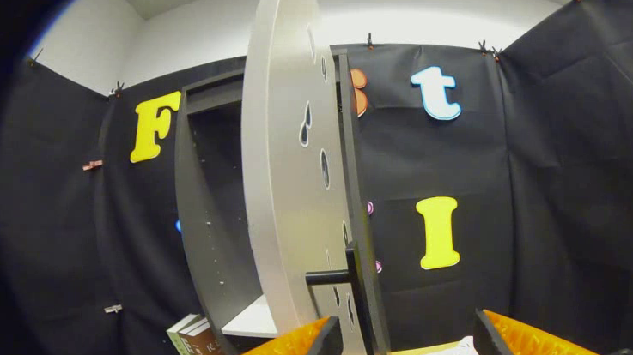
How far into the scene is point column 191, row 304, counting from the camera (mm)? Just the number. 911
camera to point column 487, row 51 distance pls
Report lengths in mm. Just the number. 1031
What's the distance between point column 516, row 0 and point column 173, row 222 (mm)? Just the number. 2227
camera to point column 527, row 99 distance pls
Report lengths in mm. Just the number. 839
